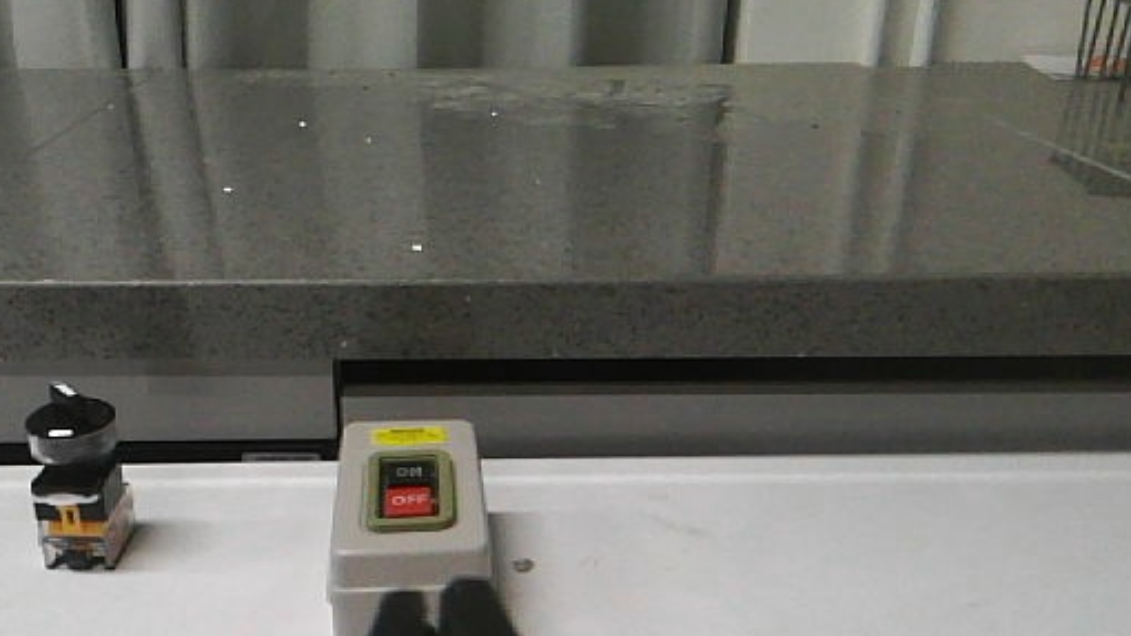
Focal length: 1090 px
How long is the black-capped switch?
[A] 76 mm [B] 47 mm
[A] 76 mm
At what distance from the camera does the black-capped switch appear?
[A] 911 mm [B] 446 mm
[B] 446 mm
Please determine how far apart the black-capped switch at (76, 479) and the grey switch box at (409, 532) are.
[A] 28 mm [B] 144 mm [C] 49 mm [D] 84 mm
[B] 144 mm
